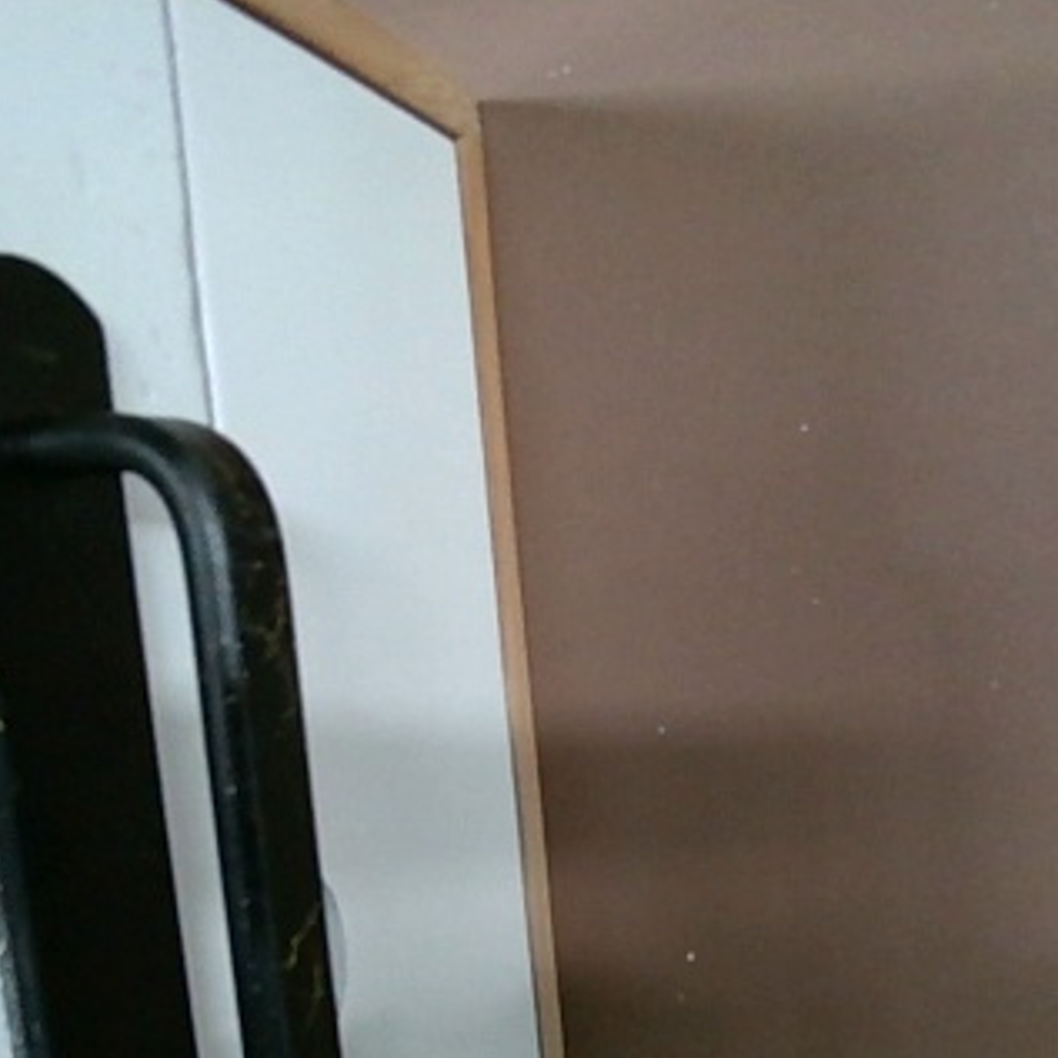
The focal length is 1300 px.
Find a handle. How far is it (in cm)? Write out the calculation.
Position in the image: (38, 452)
Endpoints: (7, 907), (318, 867)
Apparent span = sqrt((318 - 7)^2 + (907 - 867)^2) = 314 px
Actual span: about 3.8 cm
Depth = focal length * actual span / apparent span = 1300 * 3.8 / 314 = 15.7 cm
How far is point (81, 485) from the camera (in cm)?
16.9
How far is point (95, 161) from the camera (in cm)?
18.0
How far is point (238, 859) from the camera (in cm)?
15.3
